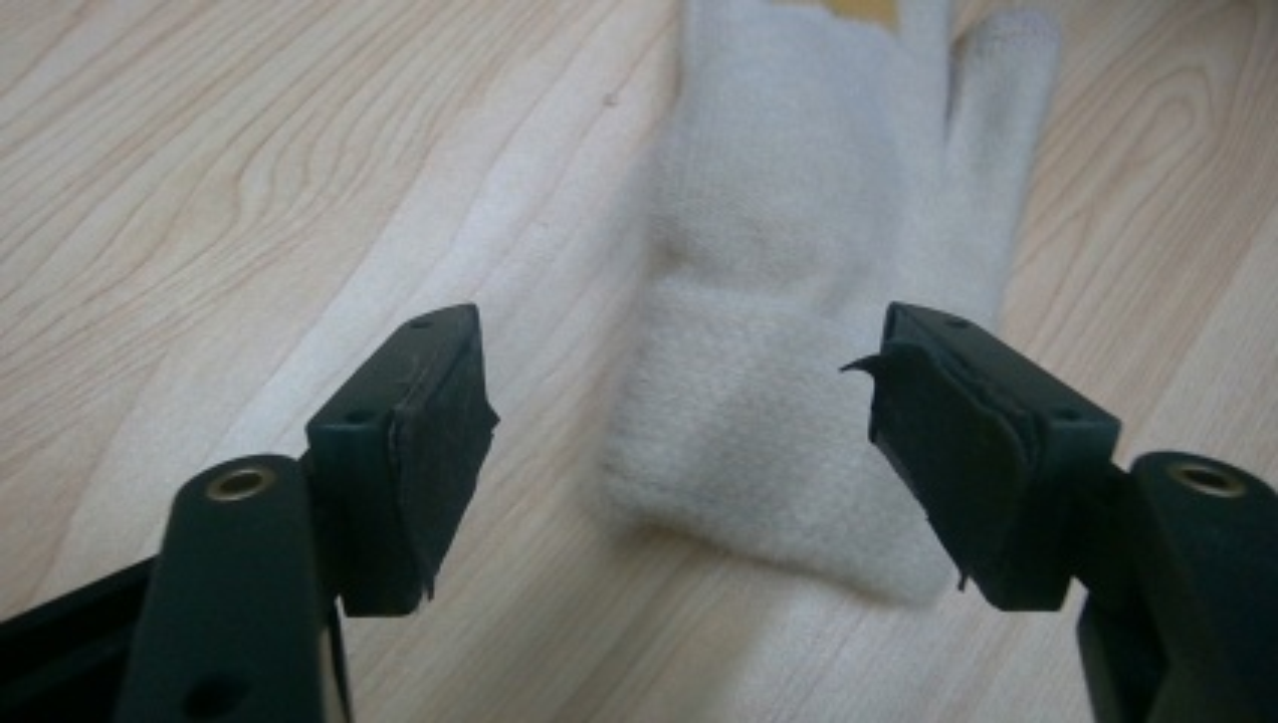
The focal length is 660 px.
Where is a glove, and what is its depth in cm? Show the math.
Location: (839, 158)
Opposite edges: (648, 240), (996, 313)
Span in the image = √((996 - 648)² + (313 - 240)²) = 356 px
Physical span ≈ 8.7 cm
Distance = focal length × physical span / span in the image = 660 × 8.7 / 356 = 16.1 cm
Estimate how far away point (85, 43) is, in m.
0.167
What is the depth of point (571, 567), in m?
0.134
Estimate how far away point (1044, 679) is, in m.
0.133
